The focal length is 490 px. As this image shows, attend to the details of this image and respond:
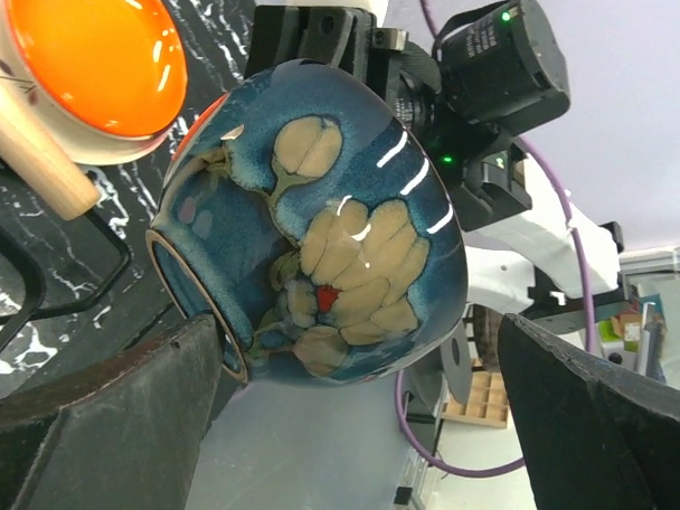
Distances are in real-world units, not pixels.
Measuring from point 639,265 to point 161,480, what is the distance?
753 mm

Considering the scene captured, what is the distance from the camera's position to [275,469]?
55.7cm

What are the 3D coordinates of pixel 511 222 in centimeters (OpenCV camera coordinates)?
(13.3, -2.5, 36.6)

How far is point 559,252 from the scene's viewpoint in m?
0.414

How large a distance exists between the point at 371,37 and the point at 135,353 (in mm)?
179

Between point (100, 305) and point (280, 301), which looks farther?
point (100, 305)

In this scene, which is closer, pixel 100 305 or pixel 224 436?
pixel 100 305

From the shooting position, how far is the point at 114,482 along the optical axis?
8.6 cm

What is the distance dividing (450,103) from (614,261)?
274 mm

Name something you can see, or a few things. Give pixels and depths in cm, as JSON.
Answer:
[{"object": "cream plate", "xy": [125, 148], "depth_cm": 41.4}]

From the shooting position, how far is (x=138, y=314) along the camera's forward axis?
17.71 inches

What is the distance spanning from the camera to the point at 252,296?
13.6cm

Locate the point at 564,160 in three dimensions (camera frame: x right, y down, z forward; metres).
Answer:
(0.315, -0.133, 0.662)

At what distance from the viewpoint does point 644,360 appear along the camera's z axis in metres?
0.643

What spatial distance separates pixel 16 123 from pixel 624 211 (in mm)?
719

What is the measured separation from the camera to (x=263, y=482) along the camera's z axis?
1.763ft

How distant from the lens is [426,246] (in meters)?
0.135

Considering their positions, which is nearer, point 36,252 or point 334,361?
point 334,361
